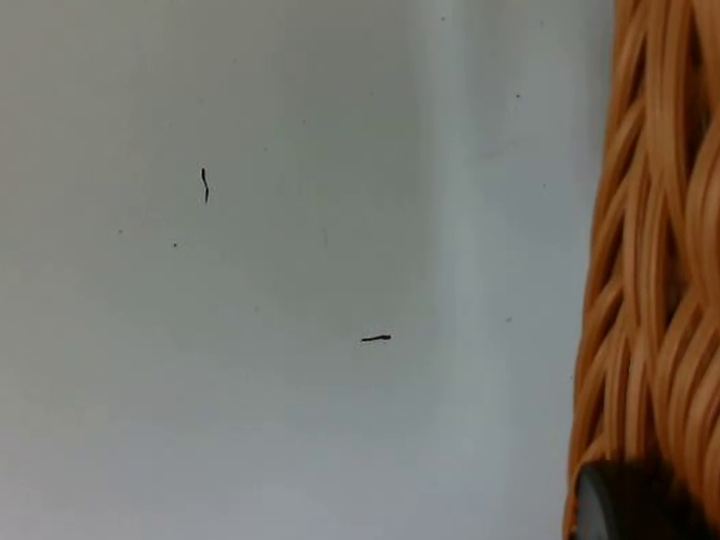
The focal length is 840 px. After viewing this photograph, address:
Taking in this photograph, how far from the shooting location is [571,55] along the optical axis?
399 millimetres

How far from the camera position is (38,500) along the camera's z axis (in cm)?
32.8

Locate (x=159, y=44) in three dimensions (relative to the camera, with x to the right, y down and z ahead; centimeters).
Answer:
(-7.8, -8.7, 32.9)

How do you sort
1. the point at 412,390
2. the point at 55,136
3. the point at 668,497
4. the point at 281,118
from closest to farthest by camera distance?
the point at 668,497
the point at 55,136
the point at 281,118
the point at 412,390

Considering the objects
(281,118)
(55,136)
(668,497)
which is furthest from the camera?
(281,118)

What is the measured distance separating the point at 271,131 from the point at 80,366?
0.121 m

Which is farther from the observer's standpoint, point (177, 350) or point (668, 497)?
point (177, 350)

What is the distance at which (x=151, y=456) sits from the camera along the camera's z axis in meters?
0.343

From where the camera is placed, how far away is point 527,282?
1.320 feet

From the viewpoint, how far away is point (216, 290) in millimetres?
347

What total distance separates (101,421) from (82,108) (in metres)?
0.122

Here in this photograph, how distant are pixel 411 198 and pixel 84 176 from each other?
0.138 m

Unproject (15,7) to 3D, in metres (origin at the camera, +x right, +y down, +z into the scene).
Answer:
(-0.125, -0.095, 0.309)

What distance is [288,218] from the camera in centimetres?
35.5

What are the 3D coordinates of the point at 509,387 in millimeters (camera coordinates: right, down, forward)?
(71, 56, 404)

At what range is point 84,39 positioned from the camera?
0.319 meters

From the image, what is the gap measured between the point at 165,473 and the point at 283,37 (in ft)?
0.606

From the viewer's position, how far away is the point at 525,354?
0.406 m

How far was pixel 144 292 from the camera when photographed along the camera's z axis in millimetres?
336

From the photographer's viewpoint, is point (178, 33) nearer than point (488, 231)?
Yes

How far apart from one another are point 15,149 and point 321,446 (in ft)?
0.573

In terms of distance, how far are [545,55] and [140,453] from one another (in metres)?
0.250

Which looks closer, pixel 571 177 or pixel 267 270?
pixel 267 270
